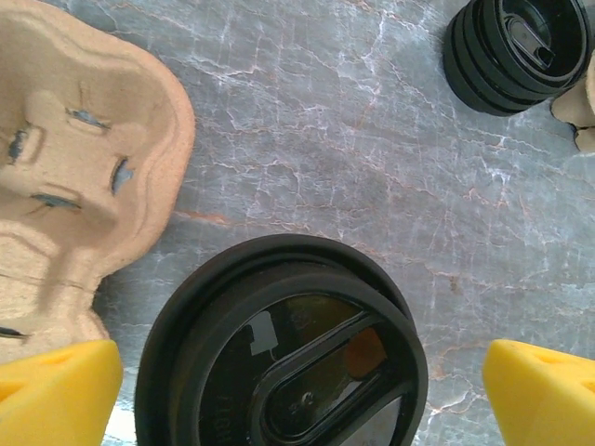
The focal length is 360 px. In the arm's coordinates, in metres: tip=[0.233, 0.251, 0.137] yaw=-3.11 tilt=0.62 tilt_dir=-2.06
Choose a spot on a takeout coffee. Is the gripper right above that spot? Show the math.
Takeout coffee: pixel (289, 357)
Spot straight below the gripper: (295, 350)
Gap right in the image ≈ -0.002 m
Gap up in the image ≈ -0.002 m
Image right, in the arm's axes = (cos(yaw), sin(yaw)) = (cos(-3.11), sin(-3.11)) = (-1.000, -0.032)
Image up, in the arm's axes = (-sin(yaw), cos(yaw)) = (0.032, -1.000)
Move = gap right × image right + gap up × image up = -0.002 × (-1.000, -0.032) + (-0.002) × (0.032, -1.000) = (0.002, 0.002) m
Goal = tip + move = (0.233, 0.251) + (0.002, 0.002) = (0.235, 0.253) m
Length of the move = √(0.002² + 0.002²) = 0.003 m
Lined up (within 0.02 m)? 0.003 < 0.02, so yes
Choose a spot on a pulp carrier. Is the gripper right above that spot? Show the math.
Pulp carrier: pixel (75, 177)
Spot straight below the gripper: (295, 350)
Gap right in the image ≈ -0.080 m
Gap up in the image ≈ 0.064 m
Image right, in the arm's axes = (cos(yaw), sin(yaw)) = (cos(-3.11), sin(-3.11)) = (-1.000, -0.032)
Image up, in the arm's axes = (-sin(yaw), cos(yaw)) = (0.032, -1.000)
Move = gap right × image right + gap up × image up = -0.080 × (-1.000, -0.032) + 0.064 × (0.032, -1.000) = (0.082, -0.061) m
Goal = tip + move = (0.233, 0.251) + (0.082, -0.061) = (0.315, 0.190) m
Length of the move = √(0.082² + (-0.061)²) = 0.102 m
Lined up (within 0.02 m)? 0.102 ≥ 0.02, so no
